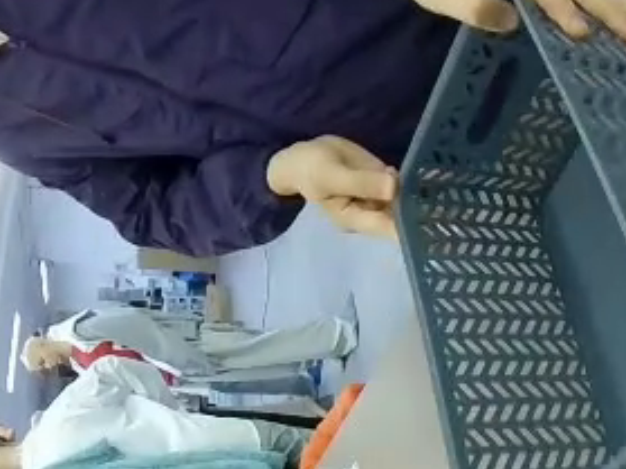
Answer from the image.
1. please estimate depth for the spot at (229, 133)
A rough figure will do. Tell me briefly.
It's roughly 80 cm from the lens.
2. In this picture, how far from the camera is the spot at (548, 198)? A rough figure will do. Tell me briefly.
Maybe 68 cm.
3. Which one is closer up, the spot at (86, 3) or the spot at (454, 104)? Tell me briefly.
It's the spot at (454, 104).
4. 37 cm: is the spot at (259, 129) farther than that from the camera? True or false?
true
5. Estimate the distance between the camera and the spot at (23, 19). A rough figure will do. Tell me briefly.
About 73 cm.
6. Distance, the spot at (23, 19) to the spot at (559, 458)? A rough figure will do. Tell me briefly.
Approximately 60 cm.
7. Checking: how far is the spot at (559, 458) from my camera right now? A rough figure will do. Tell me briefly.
Around 54 cm.
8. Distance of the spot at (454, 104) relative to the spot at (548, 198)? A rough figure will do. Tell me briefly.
Estimated: 14 cm.
